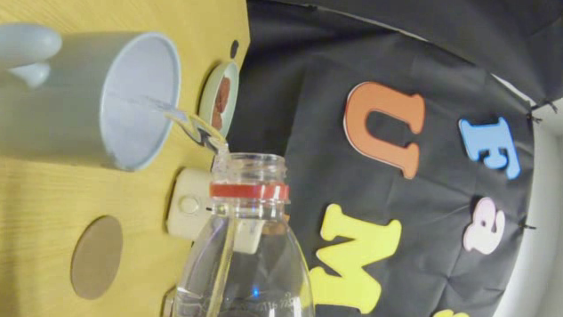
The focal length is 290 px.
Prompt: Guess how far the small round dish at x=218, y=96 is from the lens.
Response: 573 mm

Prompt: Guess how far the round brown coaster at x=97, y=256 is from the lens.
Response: 256 mm

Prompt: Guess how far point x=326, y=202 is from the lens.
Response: 858 mm

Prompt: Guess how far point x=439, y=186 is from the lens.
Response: 940 mm

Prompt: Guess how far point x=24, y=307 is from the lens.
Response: 136 mm

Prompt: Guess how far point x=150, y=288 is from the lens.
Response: 399 mm

